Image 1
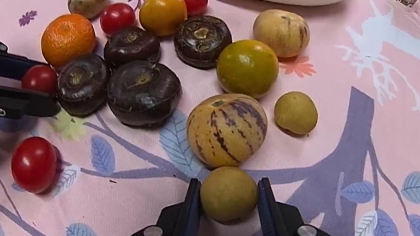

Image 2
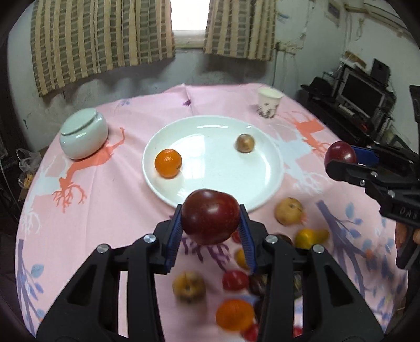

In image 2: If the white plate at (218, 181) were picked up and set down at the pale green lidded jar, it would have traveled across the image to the left.
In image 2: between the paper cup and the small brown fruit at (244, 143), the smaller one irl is the small brown fruit.
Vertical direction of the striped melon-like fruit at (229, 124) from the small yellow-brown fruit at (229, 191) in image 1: up
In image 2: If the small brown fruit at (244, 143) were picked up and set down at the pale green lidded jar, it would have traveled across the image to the left.
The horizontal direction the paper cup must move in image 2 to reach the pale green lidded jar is left.
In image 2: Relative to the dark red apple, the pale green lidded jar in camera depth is farther.
